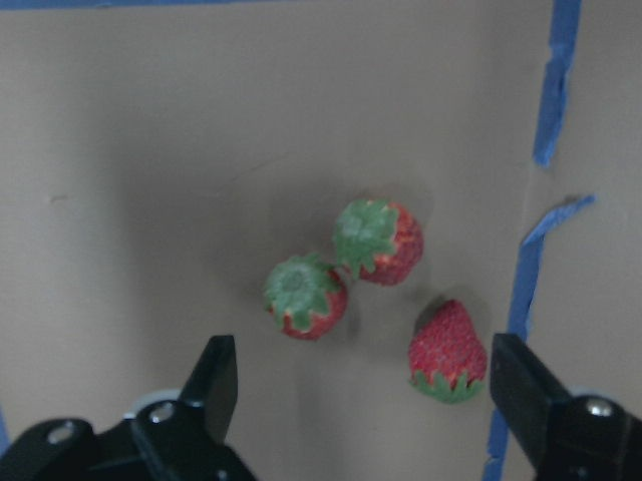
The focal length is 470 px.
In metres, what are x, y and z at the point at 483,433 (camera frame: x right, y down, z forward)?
(0.074, 0.094, 0.226)

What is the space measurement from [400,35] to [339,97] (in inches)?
1.17

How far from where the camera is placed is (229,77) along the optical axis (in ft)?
0.552

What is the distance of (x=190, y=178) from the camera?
7.11 inches

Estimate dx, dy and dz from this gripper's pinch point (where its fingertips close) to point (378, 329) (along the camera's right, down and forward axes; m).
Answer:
(0.010, 0.001, 0.046)

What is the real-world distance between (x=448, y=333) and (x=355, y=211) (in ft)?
0.207

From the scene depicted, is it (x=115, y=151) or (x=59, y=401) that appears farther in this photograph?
(x=59, y=401)

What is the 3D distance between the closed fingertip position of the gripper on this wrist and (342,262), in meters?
0.032

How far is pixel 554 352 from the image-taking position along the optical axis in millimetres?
210

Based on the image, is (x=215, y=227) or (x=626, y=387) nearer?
(x=215, y=227)

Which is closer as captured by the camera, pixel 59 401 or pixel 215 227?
pixel 215 227

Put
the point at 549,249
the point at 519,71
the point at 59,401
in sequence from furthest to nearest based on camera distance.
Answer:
the point at 59,401 → the point at 549,249 → the point at 519,71

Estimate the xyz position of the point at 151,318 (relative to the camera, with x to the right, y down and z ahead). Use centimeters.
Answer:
(-7.6, 3.4, 20.1)

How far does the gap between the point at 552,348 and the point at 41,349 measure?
0.226 m

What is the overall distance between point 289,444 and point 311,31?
18.3cm

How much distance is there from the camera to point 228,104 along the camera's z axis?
0.171 m

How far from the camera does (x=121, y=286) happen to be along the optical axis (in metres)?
0.196

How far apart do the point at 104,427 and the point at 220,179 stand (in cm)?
13.5

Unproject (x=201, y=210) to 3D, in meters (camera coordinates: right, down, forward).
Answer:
(-0.050, -0.011, 0.185)

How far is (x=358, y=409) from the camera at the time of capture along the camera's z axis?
219 mm

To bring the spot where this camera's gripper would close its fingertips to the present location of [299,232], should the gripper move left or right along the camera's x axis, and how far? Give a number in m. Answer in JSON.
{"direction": "left", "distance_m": 0.023}

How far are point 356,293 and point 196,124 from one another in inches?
3.66

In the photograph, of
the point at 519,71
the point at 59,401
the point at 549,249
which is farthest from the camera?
the point at 59,401

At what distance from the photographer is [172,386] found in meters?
0.213

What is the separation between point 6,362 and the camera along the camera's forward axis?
20.8 centimetres

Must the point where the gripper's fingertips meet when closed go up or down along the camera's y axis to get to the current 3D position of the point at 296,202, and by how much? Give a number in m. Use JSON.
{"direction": "up", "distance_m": 0.053}

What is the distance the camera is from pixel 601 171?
18.2 centimetres
